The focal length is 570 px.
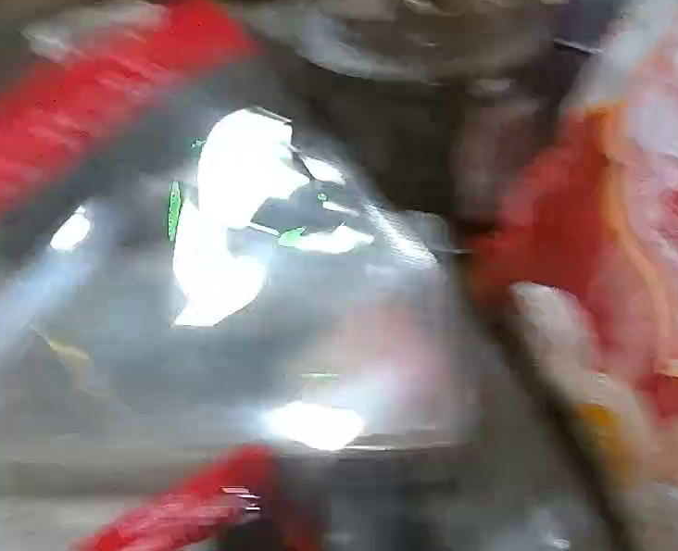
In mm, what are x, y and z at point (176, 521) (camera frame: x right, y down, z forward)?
(-40, 60, 127)

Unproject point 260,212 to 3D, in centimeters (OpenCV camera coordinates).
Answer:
(-2.7, -2.2, 20.0)

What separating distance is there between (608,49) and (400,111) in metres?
0.074

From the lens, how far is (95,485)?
0.169 meters

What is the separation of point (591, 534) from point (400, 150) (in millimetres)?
144

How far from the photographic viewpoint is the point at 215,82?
21.4cm

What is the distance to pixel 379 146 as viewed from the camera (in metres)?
0.210

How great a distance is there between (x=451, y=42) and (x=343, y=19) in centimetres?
3.8

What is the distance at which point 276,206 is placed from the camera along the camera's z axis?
0.200m

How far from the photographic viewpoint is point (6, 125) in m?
0.221

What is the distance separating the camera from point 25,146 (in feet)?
0.700

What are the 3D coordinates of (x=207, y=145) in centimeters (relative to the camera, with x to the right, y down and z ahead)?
(-4.9, -5.0, 21.0)

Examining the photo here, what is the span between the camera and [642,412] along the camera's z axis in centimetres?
12.1

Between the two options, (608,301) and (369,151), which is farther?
(369,151)

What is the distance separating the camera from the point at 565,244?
5.81 inches

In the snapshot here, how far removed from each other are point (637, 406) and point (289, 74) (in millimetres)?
170

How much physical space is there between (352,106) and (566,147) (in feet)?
0.267

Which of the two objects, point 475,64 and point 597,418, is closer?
point 597,418

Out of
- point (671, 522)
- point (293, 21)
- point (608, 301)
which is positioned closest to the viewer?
point (671, 522)

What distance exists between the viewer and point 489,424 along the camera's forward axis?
161mm

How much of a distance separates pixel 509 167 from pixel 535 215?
4.0cm

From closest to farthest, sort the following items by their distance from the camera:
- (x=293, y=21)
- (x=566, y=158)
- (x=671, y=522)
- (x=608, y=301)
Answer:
1. (x=671, y=522)
2. (x=608, y=301)
3. (x=566, y=158)
4. (x=293, y=21)

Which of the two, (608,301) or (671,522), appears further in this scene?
(608,301)
